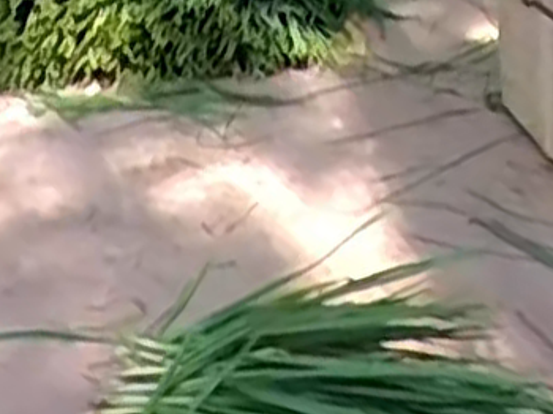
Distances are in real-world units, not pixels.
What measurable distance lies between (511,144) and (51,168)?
0.66 meters

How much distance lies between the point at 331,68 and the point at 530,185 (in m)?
0.43

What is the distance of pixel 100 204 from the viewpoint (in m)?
1.49

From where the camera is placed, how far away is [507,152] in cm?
146.6

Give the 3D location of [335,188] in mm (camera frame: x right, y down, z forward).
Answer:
(82, -25, 1466)

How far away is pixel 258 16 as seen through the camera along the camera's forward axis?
1.69 m

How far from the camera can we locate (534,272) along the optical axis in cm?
125.6

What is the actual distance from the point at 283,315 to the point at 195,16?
91.0 cm

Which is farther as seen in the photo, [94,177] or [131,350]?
[94,177]

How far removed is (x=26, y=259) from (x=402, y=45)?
28.67 inches

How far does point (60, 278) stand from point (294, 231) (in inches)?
12.38

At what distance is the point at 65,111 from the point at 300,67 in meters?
0.38

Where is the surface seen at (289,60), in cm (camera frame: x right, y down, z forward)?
(2.2, -23.4, 171.3)

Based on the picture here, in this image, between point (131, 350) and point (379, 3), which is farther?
point (379, 3)

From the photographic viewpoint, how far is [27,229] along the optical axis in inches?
55.25

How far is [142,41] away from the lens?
1680 millimetres

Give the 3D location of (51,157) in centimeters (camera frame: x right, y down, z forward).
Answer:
(-32.8, -7.3, 158.3)

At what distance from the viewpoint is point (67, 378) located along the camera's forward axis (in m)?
1.11

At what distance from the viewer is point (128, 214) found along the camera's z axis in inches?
58.34

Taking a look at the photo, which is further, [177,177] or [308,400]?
[177,177]

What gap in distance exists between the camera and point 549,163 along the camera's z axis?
1.44m

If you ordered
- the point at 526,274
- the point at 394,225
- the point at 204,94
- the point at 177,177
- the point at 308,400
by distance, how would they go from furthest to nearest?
the point at 204,94, the point at 177,177, the point at 394,225, the point at 526,274, the point at 308,400

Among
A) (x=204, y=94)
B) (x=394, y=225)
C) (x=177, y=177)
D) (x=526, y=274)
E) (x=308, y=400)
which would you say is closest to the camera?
(x=308, y=400)
